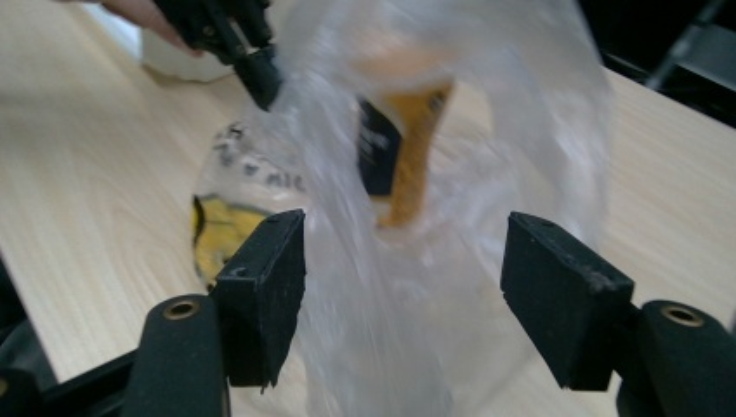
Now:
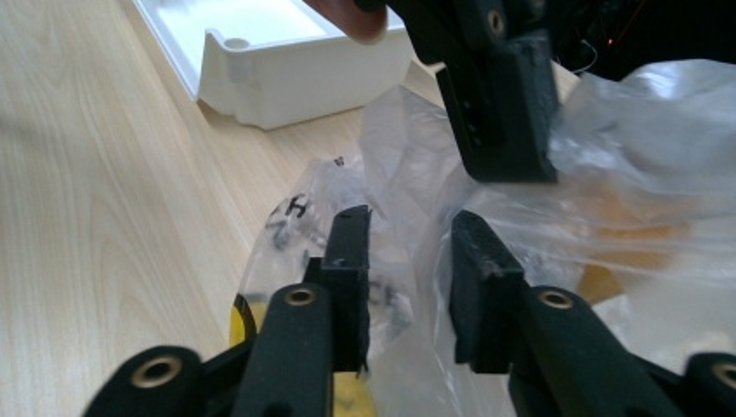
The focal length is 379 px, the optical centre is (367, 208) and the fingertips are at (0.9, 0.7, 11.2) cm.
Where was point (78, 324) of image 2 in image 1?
[83, 229]
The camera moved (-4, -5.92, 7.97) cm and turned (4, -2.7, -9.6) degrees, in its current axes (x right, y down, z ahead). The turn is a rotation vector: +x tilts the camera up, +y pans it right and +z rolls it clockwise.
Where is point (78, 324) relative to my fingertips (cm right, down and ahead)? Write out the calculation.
Same point in image 1: (83, 229)
Lens distortion: small
Without the rotation = (83, 229) rotated by (-4, 2.7, 9.6) degrees = (108, 210)
Disparity in y = 210 − 324 = -114 px
Pixels from centre = 210 − 208 = 2 px
Depth = (focal length × move down − pixels from centre × move ahead) ÷ disparity = (379 × (-5.92) − 2 × 7.97) ÷ (-114) = (-2243.68 − 15.94) ÷ (-114) = -2259.62 ÷ (-114) = 19.8 cm
Right of the camera ≈ -15.3 cm
Down from the camera ≈ 6.1 cm
From the fingertips = (right, down, depth) − fingertips = (-15.3, 6.1, 19.8) − (0.9, 0.7, 11.2) = (-16.2, 5.4, 8.6) cm
Would closing now pinch that exact spot? no
